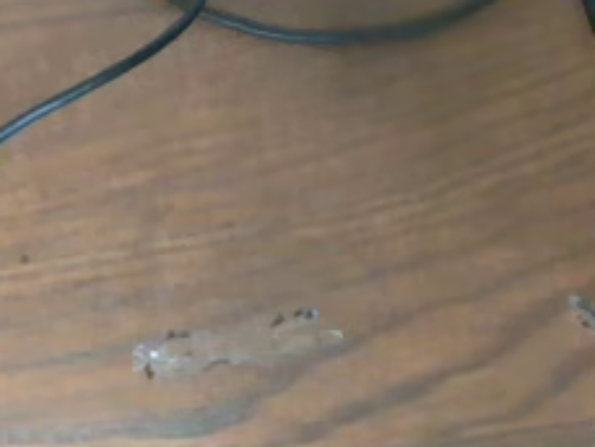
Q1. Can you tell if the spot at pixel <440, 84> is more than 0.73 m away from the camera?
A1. no

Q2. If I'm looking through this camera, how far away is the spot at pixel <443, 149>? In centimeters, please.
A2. 35 cm

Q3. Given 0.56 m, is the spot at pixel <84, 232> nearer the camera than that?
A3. yes

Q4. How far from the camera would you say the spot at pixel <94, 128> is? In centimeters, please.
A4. 35 cm

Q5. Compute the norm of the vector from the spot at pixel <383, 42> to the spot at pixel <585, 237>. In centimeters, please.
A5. 11 cm

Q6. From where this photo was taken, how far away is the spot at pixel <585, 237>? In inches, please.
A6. 14 in

